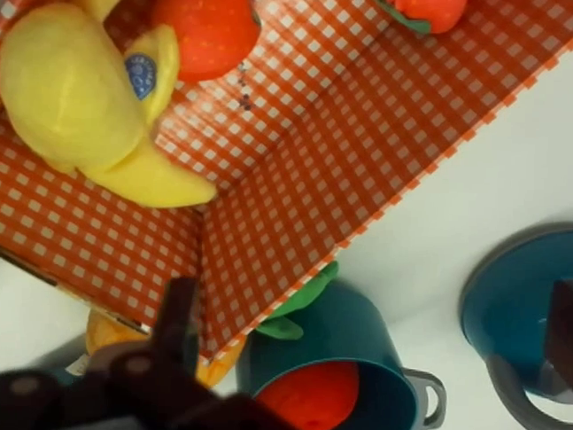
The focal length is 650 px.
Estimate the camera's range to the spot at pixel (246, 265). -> 34.8 cm
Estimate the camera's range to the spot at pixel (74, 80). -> 23.1 cm
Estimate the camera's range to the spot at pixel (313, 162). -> 34.8 cm
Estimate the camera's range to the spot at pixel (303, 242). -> 32.6 cm
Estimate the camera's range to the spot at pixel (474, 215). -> 44.4 cm
